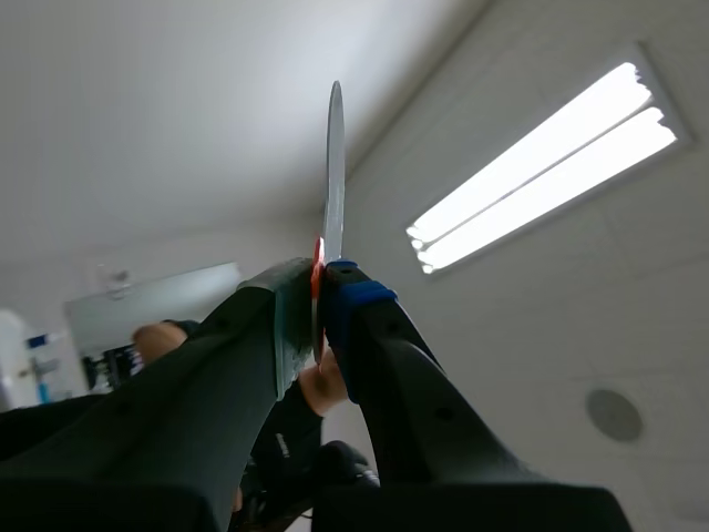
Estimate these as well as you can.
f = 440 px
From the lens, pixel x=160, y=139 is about 5.0 feet away.
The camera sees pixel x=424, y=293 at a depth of 6.8 feet.
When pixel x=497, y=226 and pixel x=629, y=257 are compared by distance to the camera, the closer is pixel x=629, y=257.
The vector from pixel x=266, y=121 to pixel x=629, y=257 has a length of 4.3 feet.
